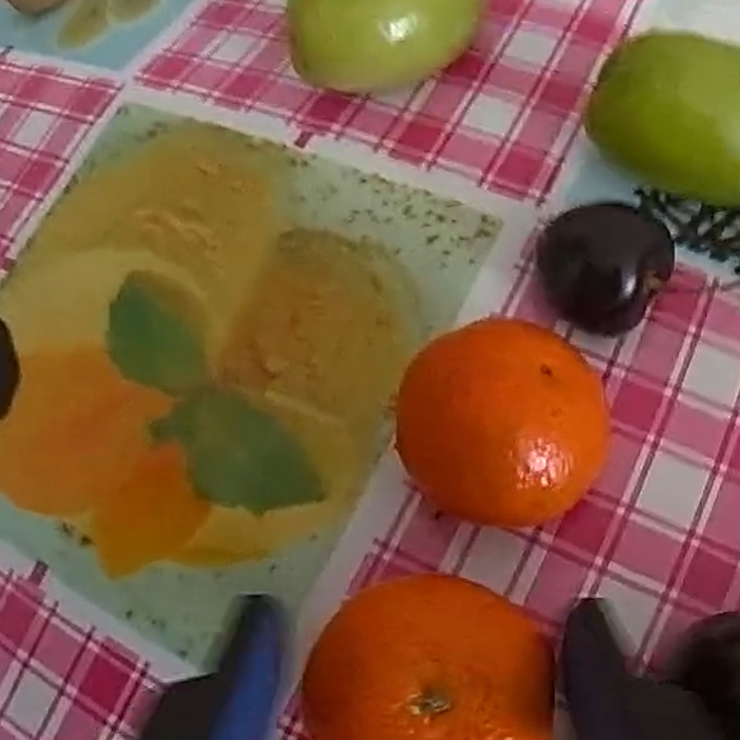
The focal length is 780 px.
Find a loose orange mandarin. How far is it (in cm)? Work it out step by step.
Pixel: (502, 420)
Edge pixels: (394, 407), (609, 438)
Size in pixels = sqrt((609 - 394)**2 + (438 - 407)**2) = 217 px
Actual size ~ 3.6 cm
Distance = focal length * actual size / size in pixels = 780 * 3.6 / 217 = 12.9 cm
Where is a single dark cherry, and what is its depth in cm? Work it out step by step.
Pixel: (604, 265)
Edge pixels: (546, 223), (653, 301)
Size in pixels = sqrt((653 - 546)**2 + (301 - 223)**2) = 132 px
Actual size ~ 2.6 cm
Distance = focal length * actual size / size in pixels = 780 * 2.6 / 132 = 15.4 cm
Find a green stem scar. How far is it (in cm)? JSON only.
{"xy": [425, 696], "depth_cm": 10.5}
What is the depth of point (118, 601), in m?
0.148
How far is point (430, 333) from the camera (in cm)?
16.2
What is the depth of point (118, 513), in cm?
15.5
